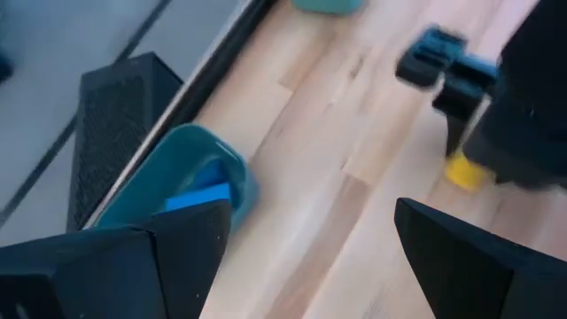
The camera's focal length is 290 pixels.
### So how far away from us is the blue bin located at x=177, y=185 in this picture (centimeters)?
That's 32.0 cm.

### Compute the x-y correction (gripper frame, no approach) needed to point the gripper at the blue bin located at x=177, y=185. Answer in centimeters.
The alignment correction needed for the blue bin located at x=177, y=185 in the end effector's frame is 13.3 cm left and 7.8 cm down.

